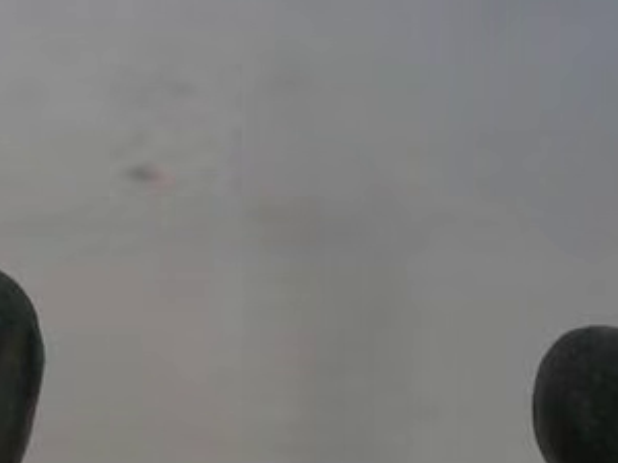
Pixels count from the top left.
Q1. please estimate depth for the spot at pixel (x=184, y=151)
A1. It's 50.2 cm away.

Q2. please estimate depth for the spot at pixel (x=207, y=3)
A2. It's 45.7 cm away.

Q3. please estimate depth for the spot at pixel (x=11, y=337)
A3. It's 8.9 cm away.

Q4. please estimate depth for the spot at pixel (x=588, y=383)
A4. It's 9.4 cm away.

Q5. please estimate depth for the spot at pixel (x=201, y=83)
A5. It's 48.0 cm away.

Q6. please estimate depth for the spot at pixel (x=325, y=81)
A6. It's 47.9 cm away.

